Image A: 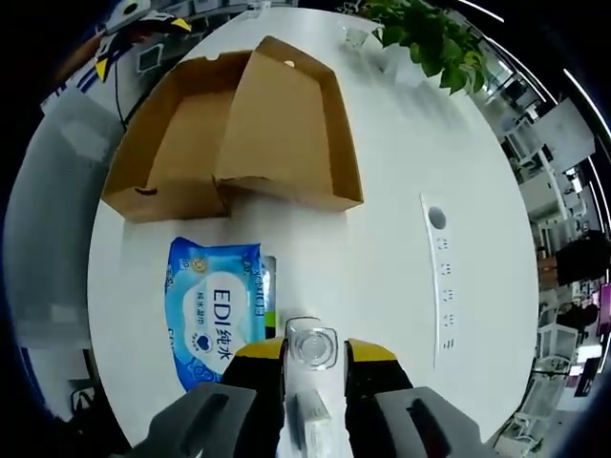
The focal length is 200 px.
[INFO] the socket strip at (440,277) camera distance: 27.4 centimetres
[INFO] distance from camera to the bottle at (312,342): 10.4 centimetres
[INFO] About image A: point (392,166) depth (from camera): 30.2 centimetres
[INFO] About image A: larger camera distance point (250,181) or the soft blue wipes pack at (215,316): the soft blue wipes pack at (215,316)
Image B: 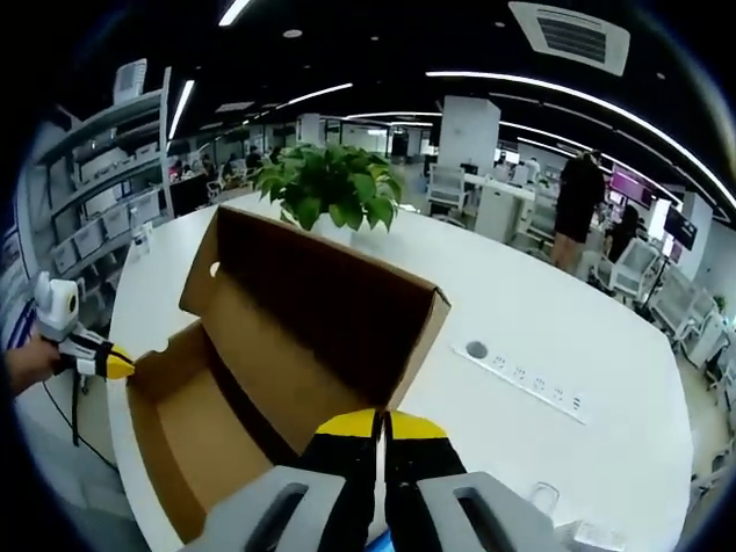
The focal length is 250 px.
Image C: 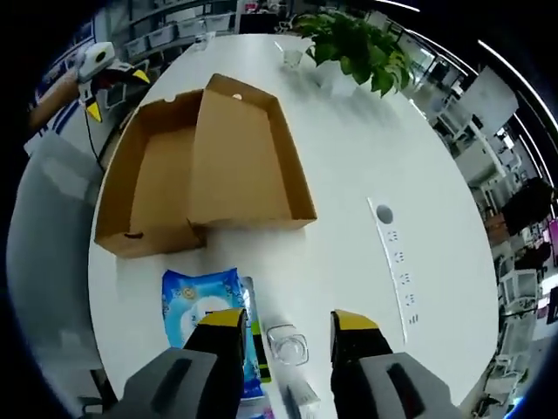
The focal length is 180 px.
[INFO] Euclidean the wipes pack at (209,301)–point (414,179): 51.2 centimetres
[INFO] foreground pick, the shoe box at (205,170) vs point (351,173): the shoe box at (205,170)
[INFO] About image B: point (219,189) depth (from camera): 444.7 centimetres
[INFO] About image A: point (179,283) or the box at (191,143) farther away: the box at (191,143)
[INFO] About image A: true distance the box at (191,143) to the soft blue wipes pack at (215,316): 25.7 centimetres
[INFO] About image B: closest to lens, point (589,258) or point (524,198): point (589,258)
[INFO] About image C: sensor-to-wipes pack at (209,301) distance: 19.4 centimetres
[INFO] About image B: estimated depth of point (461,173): 276.7 centimetres
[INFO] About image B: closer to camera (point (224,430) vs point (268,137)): point (224,430)
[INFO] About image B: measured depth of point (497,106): 406.4 centimetres
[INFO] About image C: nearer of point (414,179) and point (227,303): point (227,303)
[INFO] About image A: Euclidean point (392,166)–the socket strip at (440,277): 19.7 centimetres
